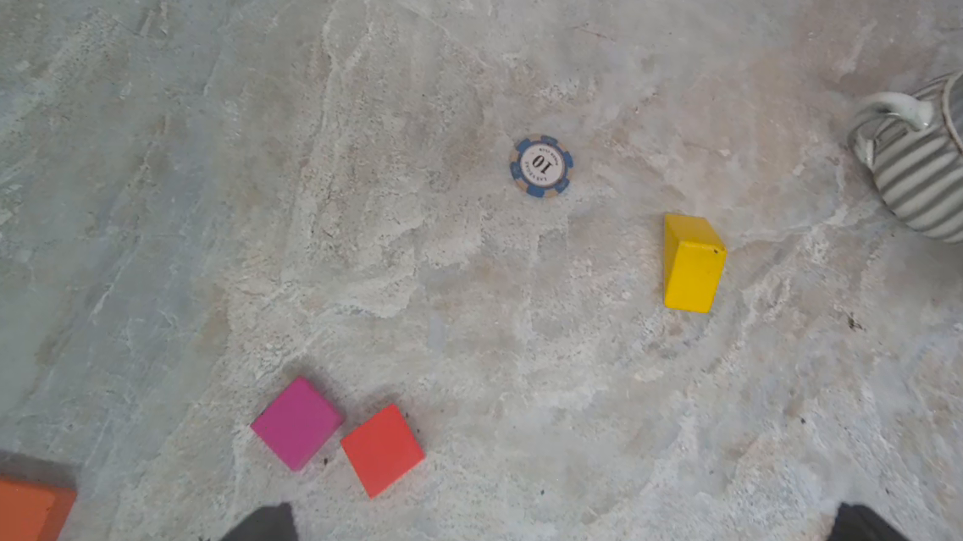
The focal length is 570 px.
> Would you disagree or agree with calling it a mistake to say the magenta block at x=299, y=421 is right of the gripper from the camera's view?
Agree
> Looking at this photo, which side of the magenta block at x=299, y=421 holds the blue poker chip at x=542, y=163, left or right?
Right
